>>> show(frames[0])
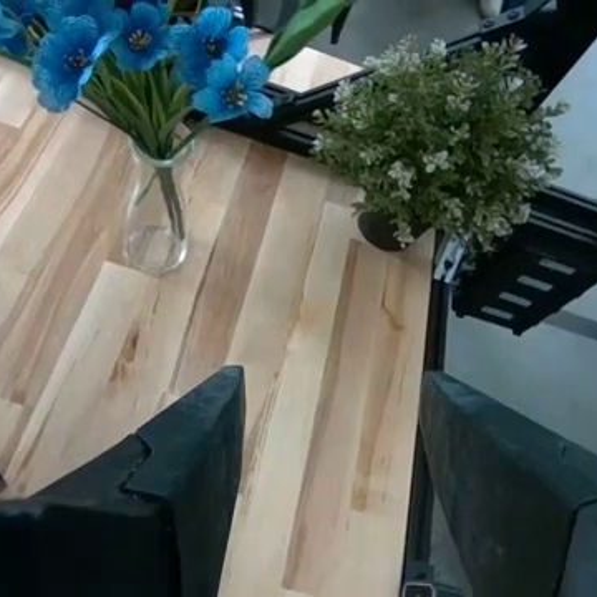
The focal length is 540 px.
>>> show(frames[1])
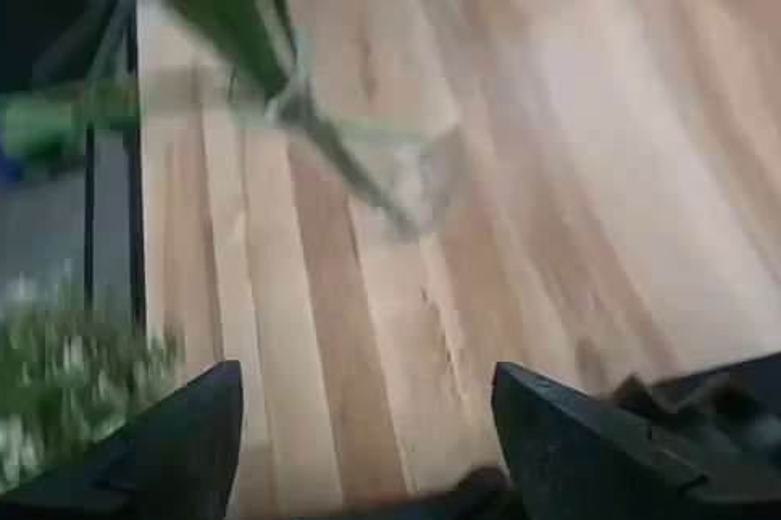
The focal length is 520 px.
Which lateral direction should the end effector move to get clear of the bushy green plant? Right
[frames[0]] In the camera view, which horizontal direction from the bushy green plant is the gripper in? Left
